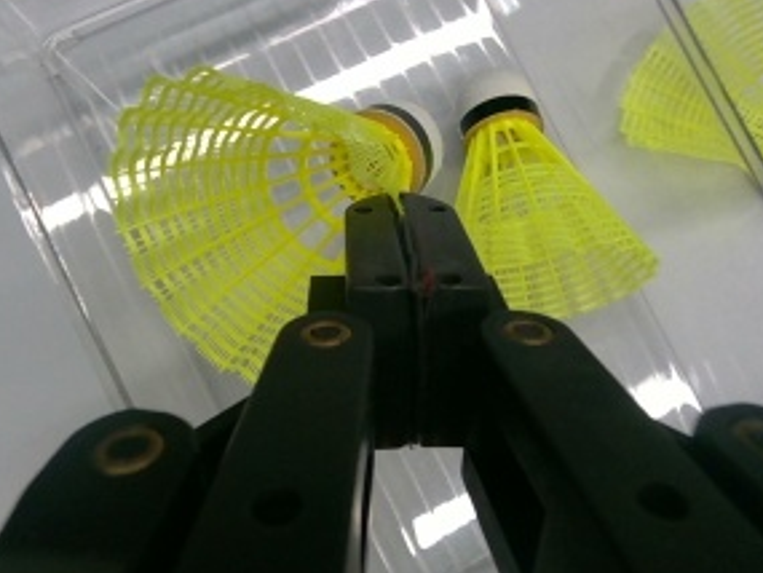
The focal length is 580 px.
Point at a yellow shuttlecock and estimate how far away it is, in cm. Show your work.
Pixel: (587, 266)
Endpoints: (464, 120), (601, 306)
Span in the image = sqrt((601 - 464)**2 + (306 - 120)**2) = 231 px
Actual span ~ 7.4 cm
Depth = focal length * actual span / span in the image = 580 * 7.4 / 231 = 18.6 cm
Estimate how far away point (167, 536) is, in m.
0.054
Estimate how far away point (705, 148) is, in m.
0.207
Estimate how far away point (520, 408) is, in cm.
6.7
